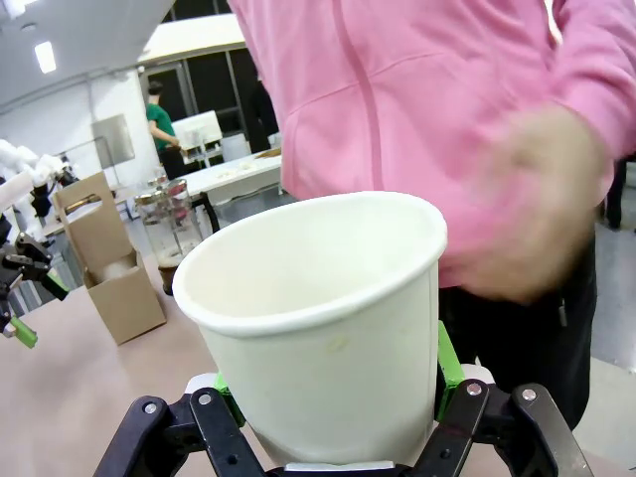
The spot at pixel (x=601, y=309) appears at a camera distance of 1.40 m.
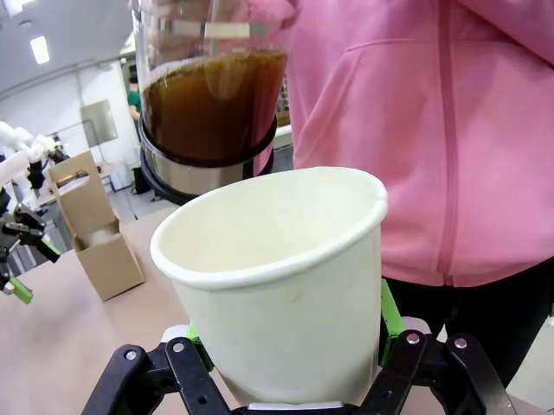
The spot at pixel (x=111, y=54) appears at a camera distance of 4.82 m.
